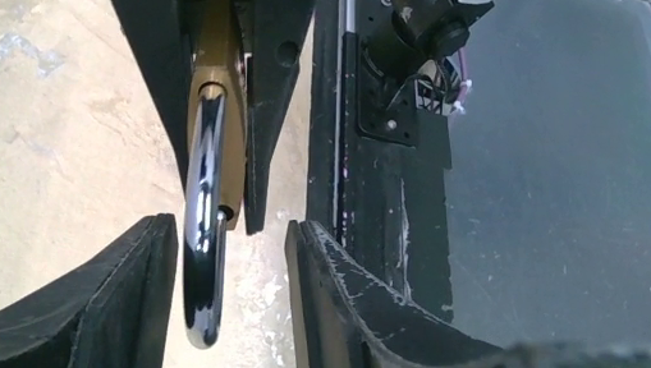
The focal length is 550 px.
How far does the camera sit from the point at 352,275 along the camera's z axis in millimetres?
103

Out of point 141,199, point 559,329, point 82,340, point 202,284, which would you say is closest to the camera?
point 82,340

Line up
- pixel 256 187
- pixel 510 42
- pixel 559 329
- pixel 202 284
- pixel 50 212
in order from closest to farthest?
pixel 202 284, pixel 256 187, pixel 50 212, pixel 559 329, pixel 510 42

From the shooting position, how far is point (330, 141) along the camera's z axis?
1.806 ft

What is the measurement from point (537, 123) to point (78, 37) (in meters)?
0.528

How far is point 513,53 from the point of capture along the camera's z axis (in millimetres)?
727

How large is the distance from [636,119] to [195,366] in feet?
2.206

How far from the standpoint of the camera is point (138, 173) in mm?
446

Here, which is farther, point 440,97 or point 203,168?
point 440,97

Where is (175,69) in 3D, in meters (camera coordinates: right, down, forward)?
(-0.050, -0.038, 0.178)

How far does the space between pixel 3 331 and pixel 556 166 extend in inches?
26.83

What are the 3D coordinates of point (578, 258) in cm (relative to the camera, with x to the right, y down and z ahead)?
(26.7, 7.8, 63.2)

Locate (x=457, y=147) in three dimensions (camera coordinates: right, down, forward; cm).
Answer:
(13.9, -4.0, 61.4)

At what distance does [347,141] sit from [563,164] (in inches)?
11.30

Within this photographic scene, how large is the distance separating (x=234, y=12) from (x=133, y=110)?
0.319 metres

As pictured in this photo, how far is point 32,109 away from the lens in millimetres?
422

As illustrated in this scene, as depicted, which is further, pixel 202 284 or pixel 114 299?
pixel 202 284

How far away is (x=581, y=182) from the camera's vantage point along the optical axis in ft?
2.247

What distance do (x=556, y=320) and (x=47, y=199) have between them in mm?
488

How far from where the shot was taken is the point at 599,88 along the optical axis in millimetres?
777

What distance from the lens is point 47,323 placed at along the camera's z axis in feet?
0.243

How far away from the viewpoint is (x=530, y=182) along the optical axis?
2.115 feet

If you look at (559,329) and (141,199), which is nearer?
(141,199)
